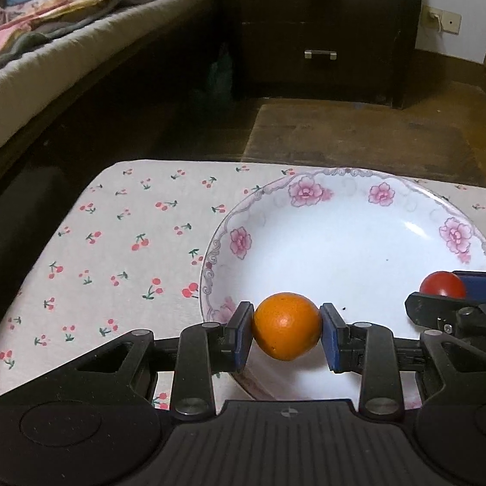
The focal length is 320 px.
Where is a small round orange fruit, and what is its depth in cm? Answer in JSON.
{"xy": [286, 326], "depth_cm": 13.1}
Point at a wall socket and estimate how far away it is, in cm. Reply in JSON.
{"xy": [430, 18], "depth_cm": 98.6}
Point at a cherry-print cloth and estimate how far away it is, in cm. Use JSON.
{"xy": [120, 266], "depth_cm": 21.5}
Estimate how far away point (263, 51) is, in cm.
82.8
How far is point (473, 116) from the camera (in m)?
0.959
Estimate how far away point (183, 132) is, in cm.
62.6
